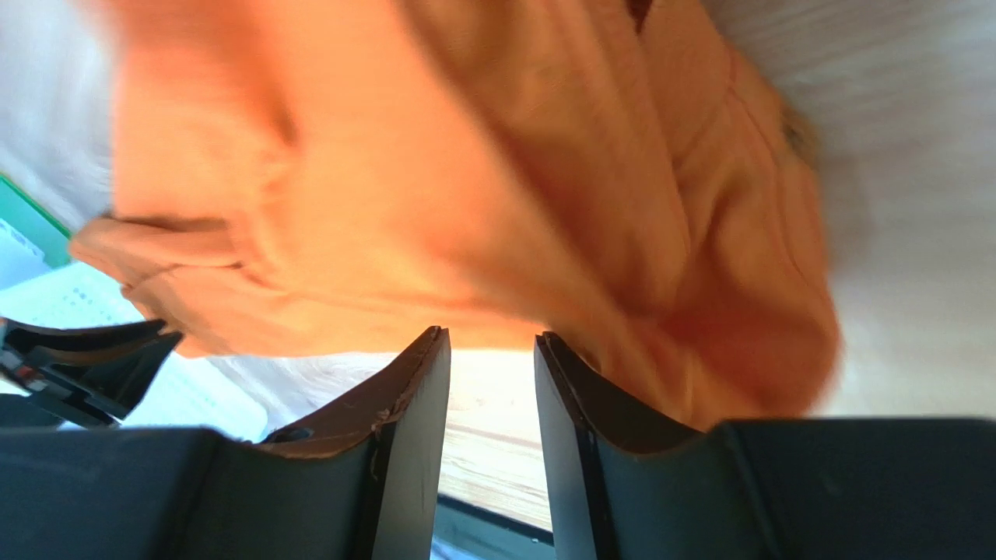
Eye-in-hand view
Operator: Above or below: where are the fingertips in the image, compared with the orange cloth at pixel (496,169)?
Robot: Below
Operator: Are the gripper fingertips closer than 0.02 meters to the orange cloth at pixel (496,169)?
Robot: No
